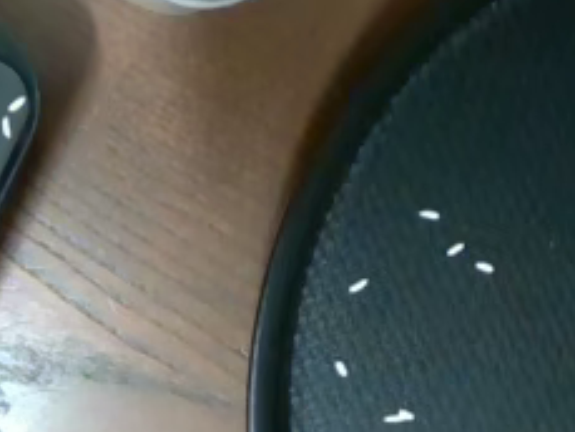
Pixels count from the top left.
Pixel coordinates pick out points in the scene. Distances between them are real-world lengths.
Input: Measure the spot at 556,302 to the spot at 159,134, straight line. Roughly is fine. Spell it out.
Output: fifteen centimetres
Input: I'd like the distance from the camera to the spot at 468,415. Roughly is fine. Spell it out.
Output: twenty-nine centimetres
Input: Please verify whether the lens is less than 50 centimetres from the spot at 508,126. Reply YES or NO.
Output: YES
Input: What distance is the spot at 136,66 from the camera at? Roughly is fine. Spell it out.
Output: twenty-seven centimetres
